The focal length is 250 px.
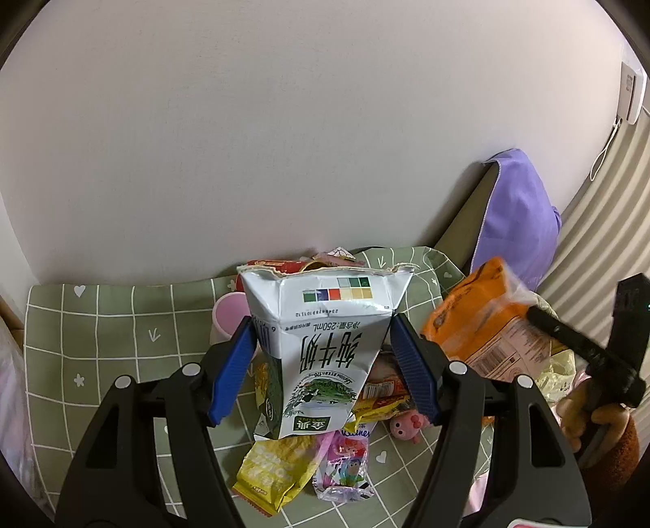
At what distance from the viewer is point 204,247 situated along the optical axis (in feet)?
0.782

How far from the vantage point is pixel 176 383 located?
0.207ft

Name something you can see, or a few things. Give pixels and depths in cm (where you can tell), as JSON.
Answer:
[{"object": "torn milk carton", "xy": [320, 337], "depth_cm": 9.9}, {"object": "green checked cloth", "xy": [101, 320]}, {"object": "white wall", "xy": [284, 142], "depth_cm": 19.0}]

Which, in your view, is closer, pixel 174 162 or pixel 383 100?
pixel 174 162

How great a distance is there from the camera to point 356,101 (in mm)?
182

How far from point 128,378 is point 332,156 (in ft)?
0.742

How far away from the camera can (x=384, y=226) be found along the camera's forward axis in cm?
34.3

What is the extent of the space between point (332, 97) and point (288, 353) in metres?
0.188

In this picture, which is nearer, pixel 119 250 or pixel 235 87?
pixel 235 87

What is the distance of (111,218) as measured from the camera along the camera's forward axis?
160mm

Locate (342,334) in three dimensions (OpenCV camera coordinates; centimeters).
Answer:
(0.8, 3.0, 10.0)

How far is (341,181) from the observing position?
24.9 cm

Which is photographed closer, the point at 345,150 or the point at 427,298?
the point at 345,150

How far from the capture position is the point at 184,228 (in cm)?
21.0

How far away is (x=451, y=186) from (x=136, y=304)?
0.447 m

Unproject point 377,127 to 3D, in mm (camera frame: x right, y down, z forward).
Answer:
(53, -128, 211)

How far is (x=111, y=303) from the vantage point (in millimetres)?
198

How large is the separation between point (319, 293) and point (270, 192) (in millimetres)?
153
